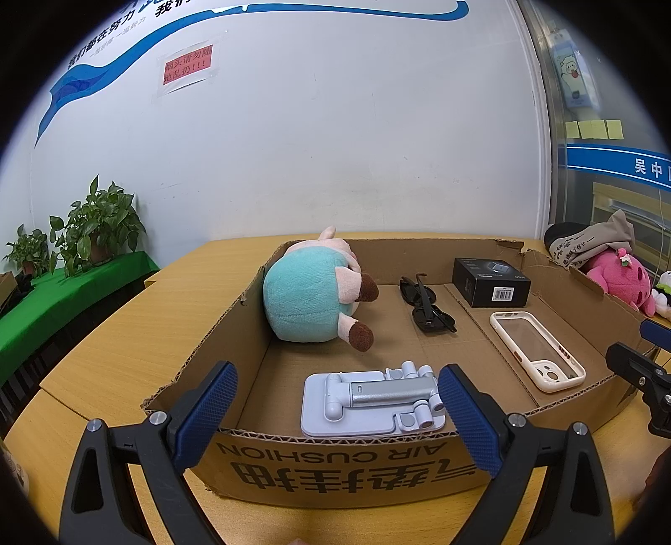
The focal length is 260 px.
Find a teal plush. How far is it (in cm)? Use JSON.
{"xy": [301, 303], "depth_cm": 23.3}
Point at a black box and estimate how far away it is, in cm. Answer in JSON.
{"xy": [487, 282], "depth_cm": 31.2}
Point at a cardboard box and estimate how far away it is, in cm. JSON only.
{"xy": [259, 458], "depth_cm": 9.1}
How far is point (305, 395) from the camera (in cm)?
19.1
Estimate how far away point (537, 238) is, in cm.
81.9
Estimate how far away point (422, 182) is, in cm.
77.5
